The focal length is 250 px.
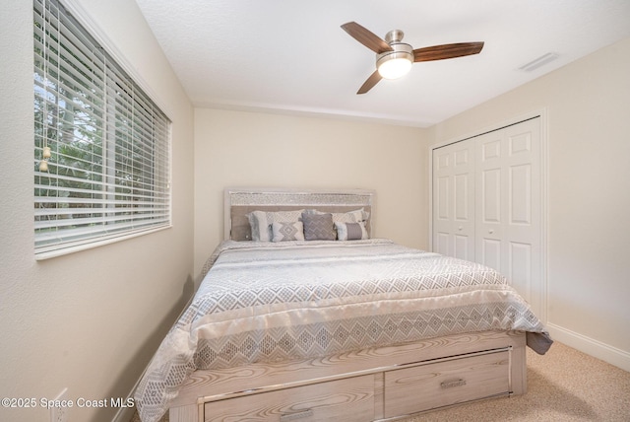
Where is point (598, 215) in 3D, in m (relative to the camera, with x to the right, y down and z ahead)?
(2.24, 0.04, 2.01)

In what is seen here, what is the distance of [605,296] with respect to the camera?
1971 mm

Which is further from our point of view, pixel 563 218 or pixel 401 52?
pixel 563 218

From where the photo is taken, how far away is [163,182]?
2.18 meters

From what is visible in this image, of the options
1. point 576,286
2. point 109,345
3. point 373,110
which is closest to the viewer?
point 109,345

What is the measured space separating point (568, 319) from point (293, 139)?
3.36 metres

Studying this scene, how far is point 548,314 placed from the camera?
2361mm

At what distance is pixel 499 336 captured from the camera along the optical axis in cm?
149

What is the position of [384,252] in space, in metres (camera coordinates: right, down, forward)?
(0.58, 0.35, 2.13)

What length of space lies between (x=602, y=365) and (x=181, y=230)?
368 centimetres

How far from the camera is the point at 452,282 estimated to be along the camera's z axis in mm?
1444

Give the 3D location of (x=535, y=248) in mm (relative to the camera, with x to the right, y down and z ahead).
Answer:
(2148, 368, 2477)

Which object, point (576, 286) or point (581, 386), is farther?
point (576, 286)

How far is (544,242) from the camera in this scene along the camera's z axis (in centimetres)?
240

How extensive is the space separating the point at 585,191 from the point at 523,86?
4.02ft

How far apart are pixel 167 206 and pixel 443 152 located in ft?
11.6

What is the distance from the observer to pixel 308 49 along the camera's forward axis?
2084 mm

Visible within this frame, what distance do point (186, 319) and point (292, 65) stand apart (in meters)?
2.19

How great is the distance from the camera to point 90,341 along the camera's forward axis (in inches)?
42.8

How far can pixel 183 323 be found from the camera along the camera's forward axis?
112cm

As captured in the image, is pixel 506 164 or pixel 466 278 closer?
pixel 466 278

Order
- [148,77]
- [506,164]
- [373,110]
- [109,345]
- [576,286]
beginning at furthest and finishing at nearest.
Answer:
[373,110], [506,164], [576,286], [148,77], [109,345]

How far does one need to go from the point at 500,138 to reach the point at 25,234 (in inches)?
145
